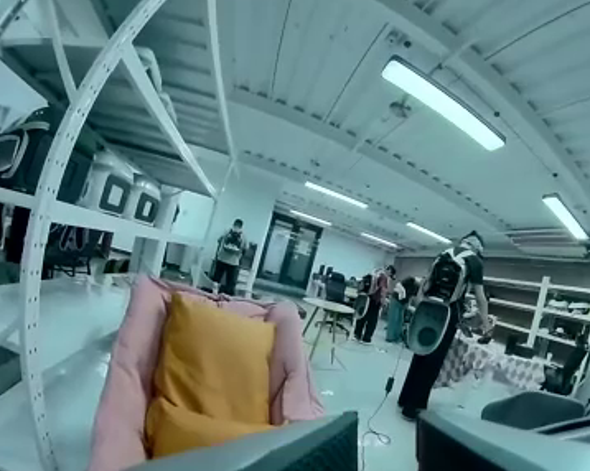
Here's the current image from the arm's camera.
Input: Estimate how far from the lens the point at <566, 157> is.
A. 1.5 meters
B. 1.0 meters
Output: A.
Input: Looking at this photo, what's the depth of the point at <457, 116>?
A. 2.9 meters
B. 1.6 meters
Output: B.
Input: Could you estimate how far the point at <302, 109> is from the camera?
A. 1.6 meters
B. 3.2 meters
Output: B.
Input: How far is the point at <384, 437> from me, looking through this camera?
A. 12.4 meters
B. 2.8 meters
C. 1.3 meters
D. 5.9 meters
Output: C.
